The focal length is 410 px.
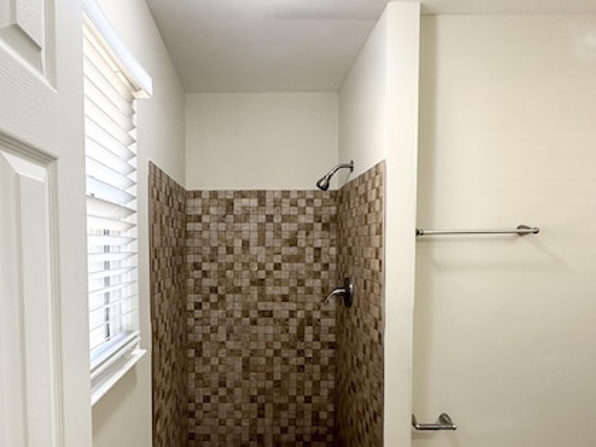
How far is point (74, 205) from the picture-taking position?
61 cm

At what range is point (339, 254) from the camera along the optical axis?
2.51 meters

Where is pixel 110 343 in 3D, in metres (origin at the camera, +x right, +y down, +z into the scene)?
(-0.54, 0.35, 1.10)

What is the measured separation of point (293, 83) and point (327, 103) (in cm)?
28

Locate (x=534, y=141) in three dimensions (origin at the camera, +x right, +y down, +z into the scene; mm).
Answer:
(939, -318, 1840)

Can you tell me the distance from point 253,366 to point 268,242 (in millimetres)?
779

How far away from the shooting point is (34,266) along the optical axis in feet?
1.54

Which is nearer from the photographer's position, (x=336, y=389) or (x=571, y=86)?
(x=571, y=86)

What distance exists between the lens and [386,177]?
168 centimetres

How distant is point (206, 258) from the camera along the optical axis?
8.18 feet

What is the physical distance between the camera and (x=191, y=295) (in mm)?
2462

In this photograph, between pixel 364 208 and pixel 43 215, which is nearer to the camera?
pixel 43 215

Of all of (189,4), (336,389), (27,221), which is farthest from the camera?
(336,389)

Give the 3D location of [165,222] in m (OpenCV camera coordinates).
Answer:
(-0.62, 0.00, 1.86)

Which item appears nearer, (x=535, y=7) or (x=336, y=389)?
(x=535, y=7)

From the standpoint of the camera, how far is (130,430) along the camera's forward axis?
3.97 ft

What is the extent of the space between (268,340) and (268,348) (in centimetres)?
4

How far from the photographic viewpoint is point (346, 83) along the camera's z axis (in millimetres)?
2442

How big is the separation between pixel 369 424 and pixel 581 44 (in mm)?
1785

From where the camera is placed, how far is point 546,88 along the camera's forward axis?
6.08ft

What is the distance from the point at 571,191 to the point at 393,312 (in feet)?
2.91

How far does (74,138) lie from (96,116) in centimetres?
54

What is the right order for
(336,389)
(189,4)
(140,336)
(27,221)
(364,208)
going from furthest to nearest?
(336,389) > (364,208) > (189,4) > (140,336) > (27,221)
